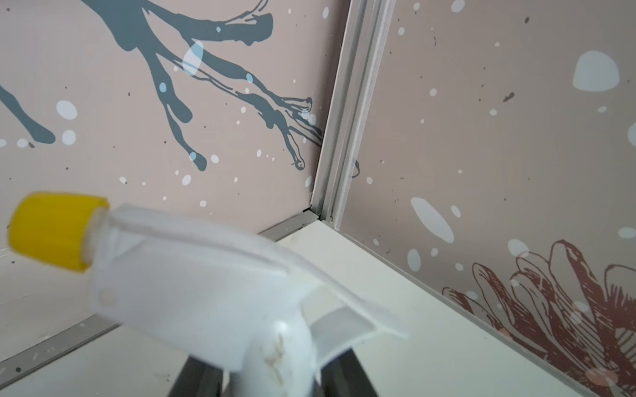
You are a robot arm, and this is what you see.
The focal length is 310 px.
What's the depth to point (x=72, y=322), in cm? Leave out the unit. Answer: 25.2
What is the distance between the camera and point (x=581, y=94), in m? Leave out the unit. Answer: 0.307
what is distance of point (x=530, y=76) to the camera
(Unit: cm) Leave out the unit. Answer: 32.2
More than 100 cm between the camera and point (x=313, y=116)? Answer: No.
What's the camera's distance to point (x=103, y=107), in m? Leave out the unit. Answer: 0.225
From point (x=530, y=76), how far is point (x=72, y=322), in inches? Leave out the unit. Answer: 18.8
